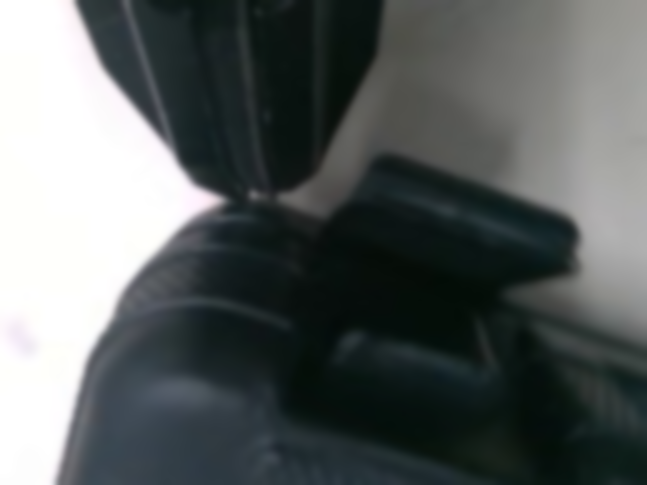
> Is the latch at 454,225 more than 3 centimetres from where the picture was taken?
Yes
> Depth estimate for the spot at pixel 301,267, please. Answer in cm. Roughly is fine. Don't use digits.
Six centimetres
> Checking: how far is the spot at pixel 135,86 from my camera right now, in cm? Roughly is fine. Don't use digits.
Six centimetres
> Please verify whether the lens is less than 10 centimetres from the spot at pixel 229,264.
Yes
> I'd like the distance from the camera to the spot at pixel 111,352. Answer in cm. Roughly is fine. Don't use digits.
Five centimetres
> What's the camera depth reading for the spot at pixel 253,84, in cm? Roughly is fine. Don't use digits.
Six centimetres
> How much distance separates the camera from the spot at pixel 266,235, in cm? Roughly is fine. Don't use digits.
Seven centimetres
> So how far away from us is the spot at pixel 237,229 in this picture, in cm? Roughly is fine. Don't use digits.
Seven centimetres
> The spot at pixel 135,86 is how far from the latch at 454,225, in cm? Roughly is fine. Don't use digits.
Four centimetres
